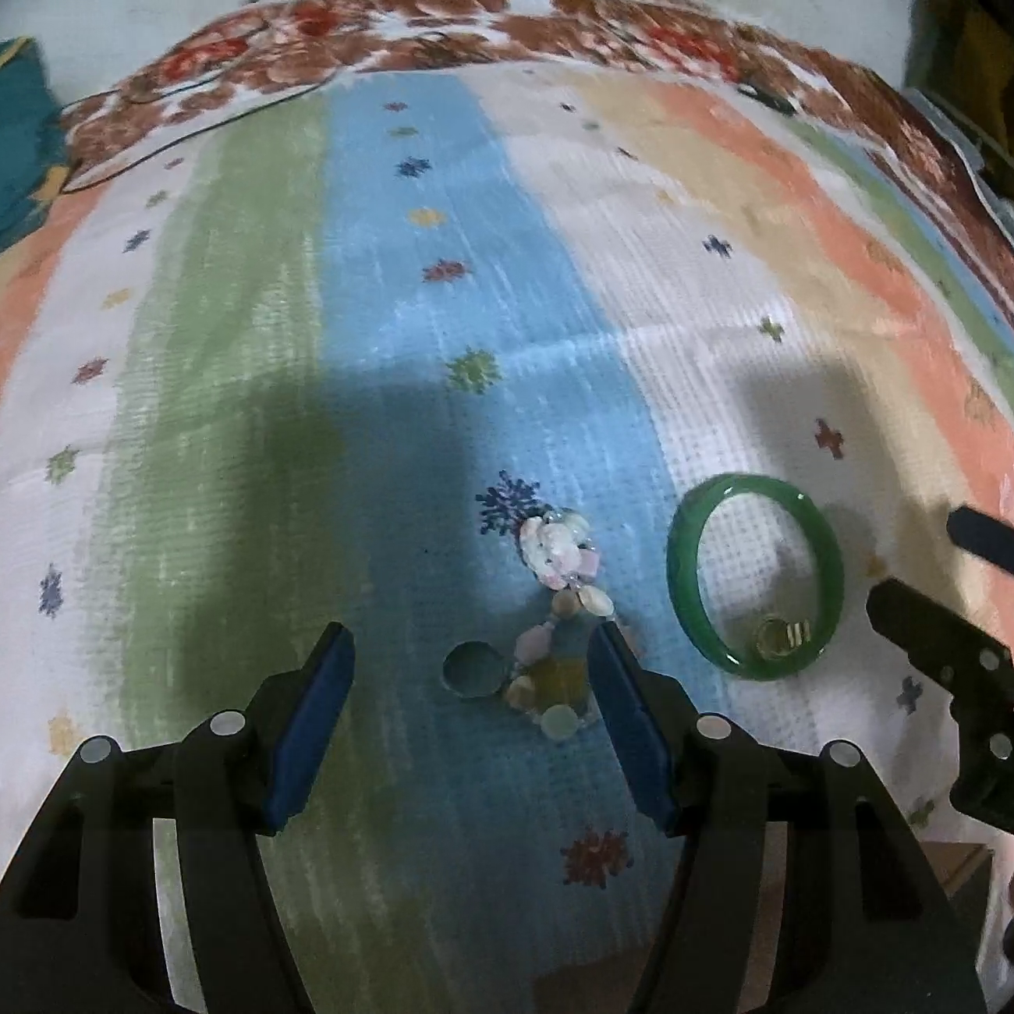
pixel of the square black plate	Square black plate not visible.
width of the small round disc at (474, 669)	0.7 in.
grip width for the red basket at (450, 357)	Not visible.
